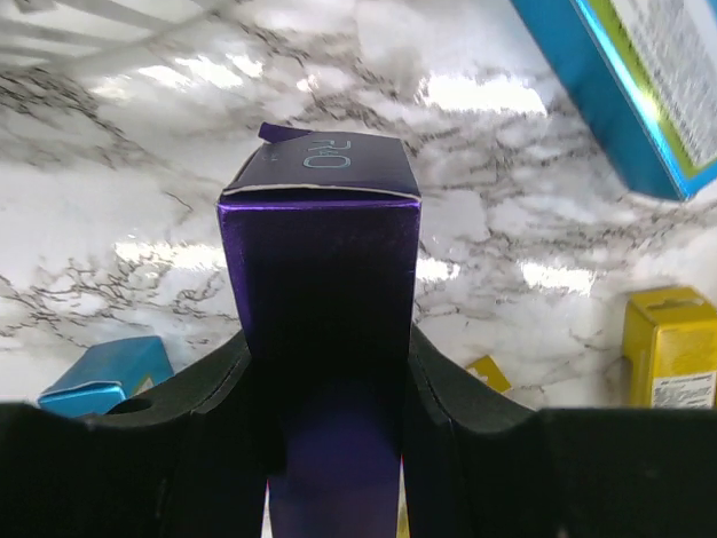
Prompt: How far away does pixel (353, 374) sit from the point where this was shot in inches? Leave out the unit.
Response: 4.1

Prompt: Pixel (102, 323) — depth in inches? Leave out the unit.
Response: 9.7

Prompt: hey which is further back, pixel (336, 111) or pixel (458, 326)
Response: pixel (458, 326)

Prompt: what is distance of pixel (65, 251) to the camera
(in inches) Leave out the unit.
Response: 9.2

